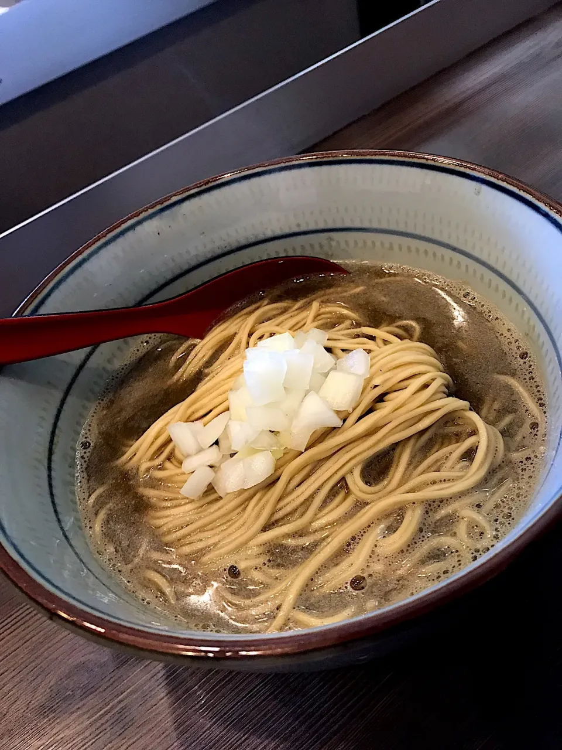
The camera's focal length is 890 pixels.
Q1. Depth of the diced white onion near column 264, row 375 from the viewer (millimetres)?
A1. around 257 millimeters

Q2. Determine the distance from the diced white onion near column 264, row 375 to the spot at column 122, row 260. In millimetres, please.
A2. around 68 millimeters

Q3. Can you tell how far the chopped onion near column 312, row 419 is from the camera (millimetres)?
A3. around 256 millimeters

